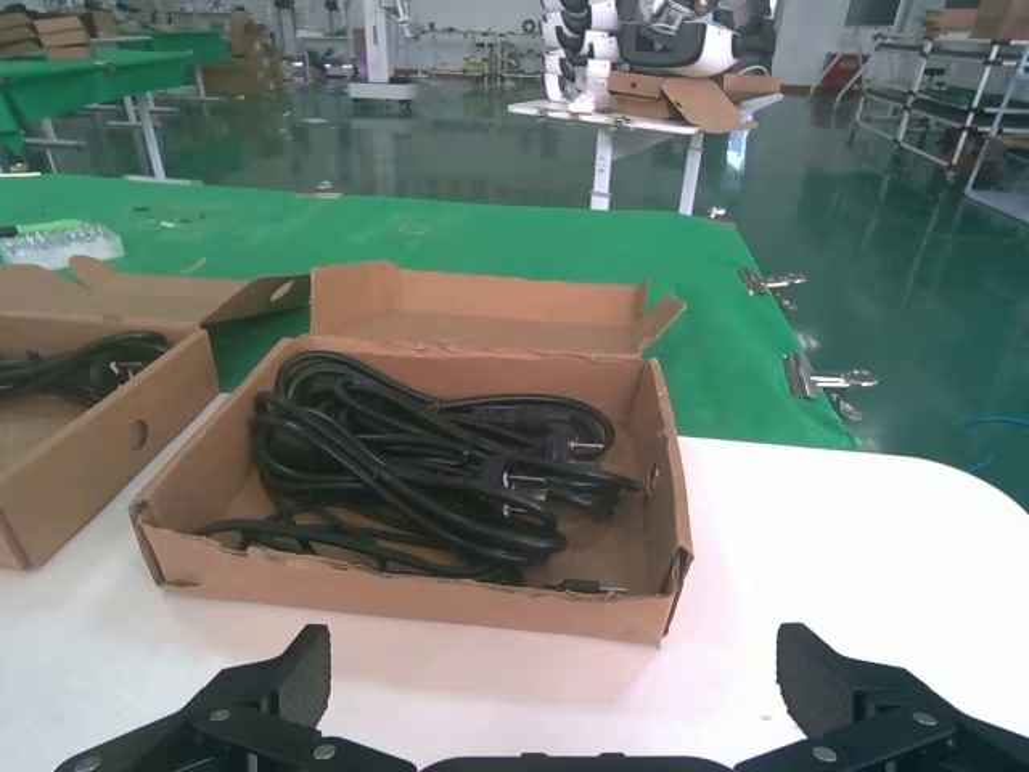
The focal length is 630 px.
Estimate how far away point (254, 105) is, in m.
4.962
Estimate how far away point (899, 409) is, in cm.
170.4
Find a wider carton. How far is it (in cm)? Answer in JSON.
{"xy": [555, 328], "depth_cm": 57.8}
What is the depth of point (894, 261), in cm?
263.1
